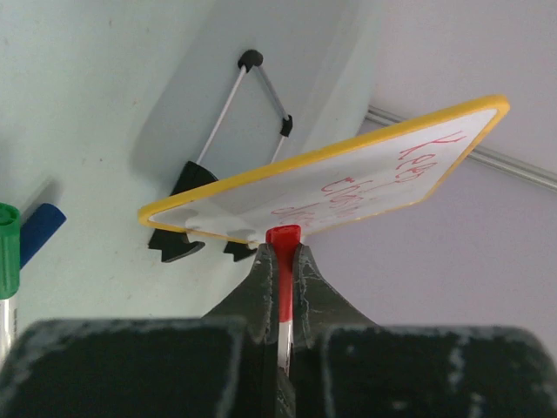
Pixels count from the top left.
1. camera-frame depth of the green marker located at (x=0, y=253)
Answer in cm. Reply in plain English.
About 14.5 cm from the camera.
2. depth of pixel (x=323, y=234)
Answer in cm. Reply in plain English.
About 87.9 cm from the camera.
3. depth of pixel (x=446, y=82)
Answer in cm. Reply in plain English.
About 71.0 cm from the camera.
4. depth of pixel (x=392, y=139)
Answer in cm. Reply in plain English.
About 18.6 cm from the camera.
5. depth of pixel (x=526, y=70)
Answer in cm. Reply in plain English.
About 59.7 cm from the camera.
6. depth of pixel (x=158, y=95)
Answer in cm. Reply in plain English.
About 22.2 cm from the camera.
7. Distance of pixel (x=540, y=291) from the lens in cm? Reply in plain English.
77.0 cm or so.
